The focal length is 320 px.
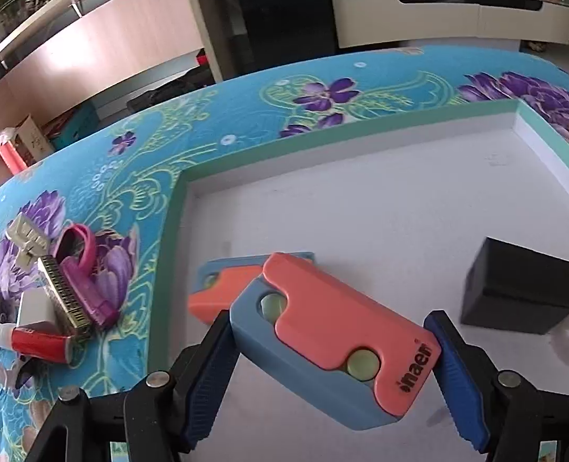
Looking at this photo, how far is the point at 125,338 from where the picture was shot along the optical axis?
193mm

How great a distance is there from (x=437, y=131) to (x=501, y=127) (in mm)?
64

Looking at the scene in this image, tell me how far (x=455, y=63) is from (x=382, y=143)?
18.4cm

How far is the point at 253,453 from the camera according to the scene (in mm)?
130

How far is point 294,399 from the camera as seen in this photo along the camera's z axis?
143mm

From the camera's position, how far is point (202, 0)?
2.444ft

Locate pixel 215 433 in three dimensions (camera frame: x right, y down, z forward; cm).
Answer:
(-3.9, 10.3, 14.0)

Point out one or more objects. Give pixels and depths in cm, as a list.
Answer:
- pink-blue case (336, 338): 9.4 cm
- tray (384, 195): 20.7 cm

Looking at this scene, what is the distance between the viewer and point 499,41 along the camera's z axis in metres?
1.065

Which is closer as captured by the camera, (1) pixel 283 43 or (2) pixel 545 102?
(2) pixel 545 102

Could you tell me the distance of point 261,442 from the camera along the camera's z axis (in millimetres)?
133

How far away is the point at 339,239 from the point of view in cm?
19.4

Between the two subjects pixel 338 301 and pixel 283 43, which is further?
pixel 283 43

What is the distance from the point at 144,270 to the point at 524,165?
298 mm

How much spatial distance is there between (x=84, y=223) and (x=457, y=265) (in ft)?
1.060

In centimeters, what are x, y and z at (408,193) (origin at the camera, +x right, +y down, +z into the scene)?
(8.2, -2.6, 20.3)

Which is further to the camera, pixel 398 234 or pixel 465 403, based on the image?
pixel 398 234

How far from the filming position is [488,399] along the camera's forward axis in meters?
0.060
